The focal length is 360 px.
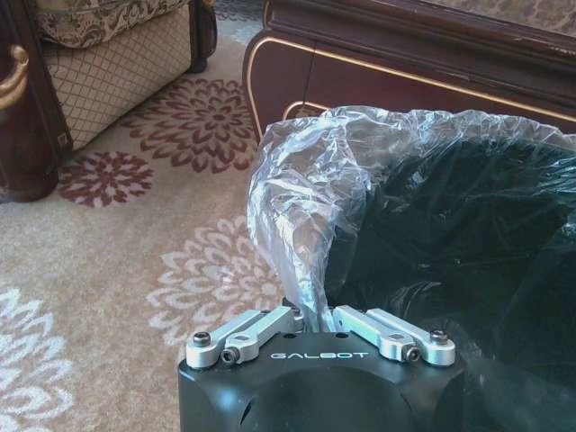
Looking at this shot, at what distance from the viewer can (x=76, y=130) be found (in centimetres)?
86.0

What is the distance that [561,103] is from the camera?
1.750 feet

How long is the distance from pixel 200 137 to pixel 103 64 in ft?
1.043

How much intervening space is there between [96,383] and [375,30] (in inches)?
27.64

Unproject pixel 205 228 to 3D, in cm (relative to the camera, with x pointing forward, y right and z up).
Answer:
(83.4, -19.8, -1.5)

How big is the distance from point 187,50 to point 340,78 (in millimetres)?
875

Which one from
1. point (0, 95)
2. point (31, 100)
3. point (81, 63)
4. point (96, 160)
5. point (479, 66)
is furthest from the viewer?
point (96, 160)

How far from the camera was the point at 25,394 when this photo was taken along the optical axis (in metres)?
0.535

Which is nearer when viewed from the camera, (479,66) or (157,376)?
(479,66)

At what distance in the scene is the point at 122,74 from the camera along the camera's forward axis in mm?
962

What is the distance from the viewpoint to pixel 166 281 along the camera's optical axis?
0.715 meters

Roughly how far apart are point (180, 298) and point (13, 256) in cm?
34.6

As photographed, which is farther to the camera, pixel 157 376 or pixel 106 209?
pixel 106 209

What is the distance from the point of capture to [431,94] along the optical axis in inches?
22.80

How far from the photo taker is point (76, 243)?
746mm

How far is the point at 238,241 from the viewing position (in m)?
0.820

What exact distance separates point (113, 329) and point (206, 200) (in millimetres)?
382

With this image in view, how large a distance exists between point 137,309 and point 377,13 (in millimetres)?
639

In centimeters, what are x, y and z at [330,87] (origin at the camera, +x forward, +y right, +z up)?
(62.4, 7.1, 23.6)

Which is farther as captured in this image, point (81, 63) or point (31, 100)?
point (81, 63)

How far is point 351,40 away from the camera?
55.9cm

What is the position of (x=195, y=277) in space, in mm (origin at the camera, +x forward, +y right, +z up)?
(731, -194, -115)

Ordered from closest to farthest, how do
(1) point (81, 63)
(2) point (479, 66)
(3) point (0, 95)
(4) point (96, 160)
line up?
(2) point (479, 66) → (3) point (0, 95) → (1) point (81, 63) → (4) point (96, 160)
